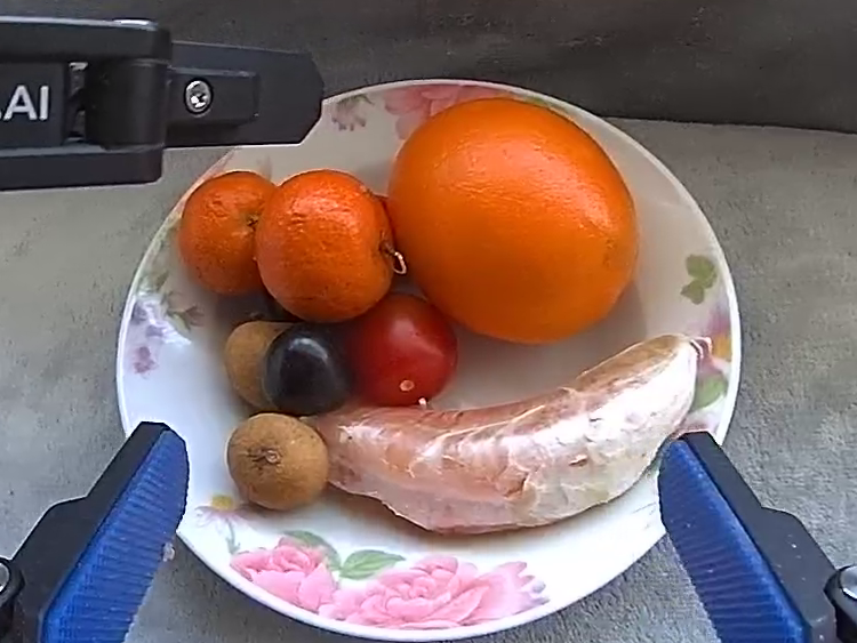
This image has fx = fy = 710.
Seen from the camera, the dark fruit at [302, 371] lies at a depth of 18.1 cm.
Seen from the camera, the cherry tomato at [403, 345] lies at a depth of 19.2 cm.
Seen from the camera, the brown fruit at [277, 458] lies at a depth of 16.9 cm.
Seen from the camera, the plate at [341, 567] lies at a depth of 16.7 cm.
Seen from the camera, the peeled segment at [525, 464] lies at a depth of 15.9 cm.
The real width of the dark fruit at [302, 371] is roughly 2.4 cm.
